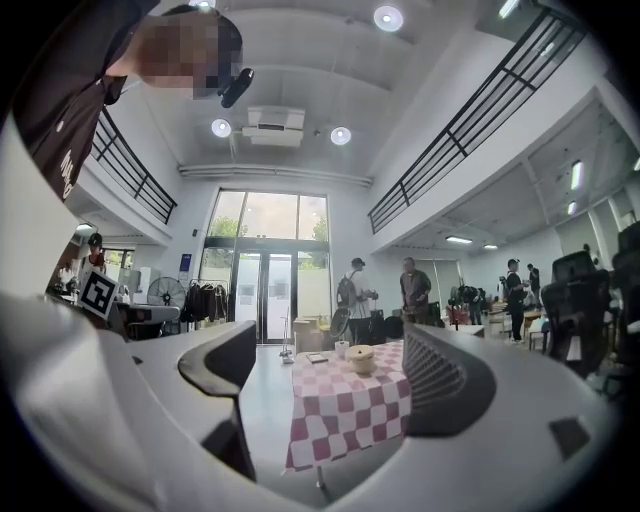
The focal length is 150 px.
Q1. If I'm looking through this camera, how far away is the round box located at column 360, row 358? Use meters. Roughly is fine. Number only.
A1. 0.66

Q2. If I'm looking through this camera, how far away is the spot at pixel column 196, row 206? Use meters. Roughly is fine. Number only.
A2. 3.52

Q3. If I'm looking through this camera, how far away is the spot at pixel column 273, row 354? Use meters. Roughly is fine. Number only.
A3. 2.68

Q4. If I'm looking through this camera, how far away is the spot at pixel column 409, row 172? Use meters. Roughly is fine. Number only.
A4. 2.81

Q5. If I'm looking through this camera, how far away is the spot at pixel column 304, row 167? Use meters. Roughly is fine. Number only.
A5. 4.44

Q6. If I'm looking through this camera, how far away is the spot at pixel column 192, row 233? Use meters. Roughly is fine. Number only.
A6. 3.30

